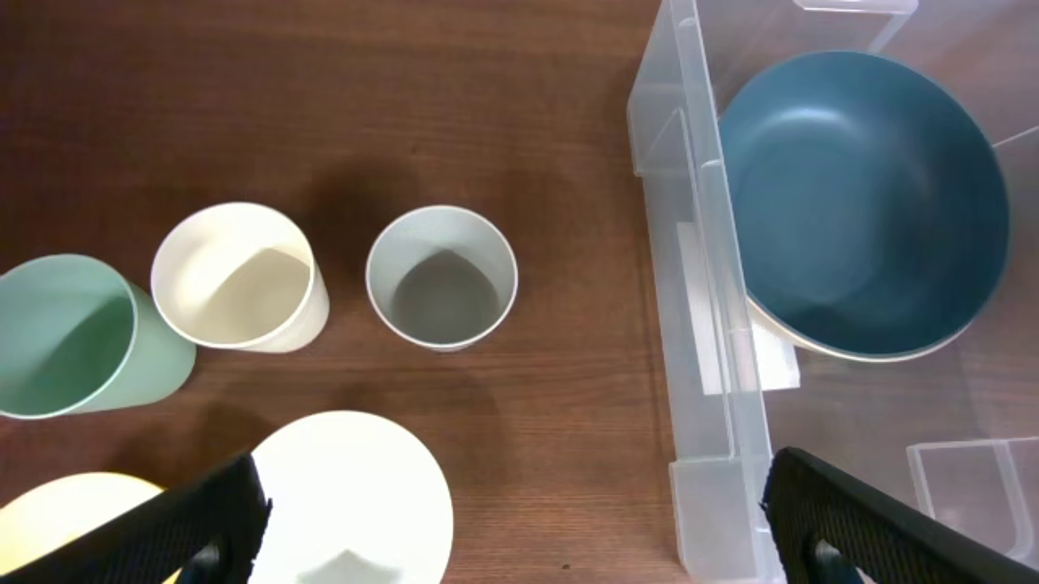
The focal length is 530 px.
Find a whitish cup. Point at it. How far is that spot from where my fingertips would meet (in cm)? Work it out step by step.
Where the fingertips would meet: at (515, 480), depth ≈ 9.5 cm
Whitish cup: at (239, 292), depth ≈ 32.6 cm
Ahead = object depth − fingertip depth = 32.6 − 9.5 = 23.1 cm
Right of the fingertips ≈ -17.4 cm
Down from the fingertips ≈ -3.4 cm
Distance = √(ahead² + right² + down²) = √(23.1² + (-17.4)² + (-3.4)²) = 29.1 cm
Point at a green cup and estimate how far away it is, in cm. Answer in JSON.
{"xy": [94, 356], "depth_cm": 31.0}
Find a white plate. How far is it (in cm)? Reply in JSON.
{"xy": [351, 477], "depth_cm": 31.0}
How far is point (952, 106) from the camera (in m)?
0.349
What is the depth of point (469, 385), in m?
0.343
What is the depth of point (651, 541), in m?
0.329
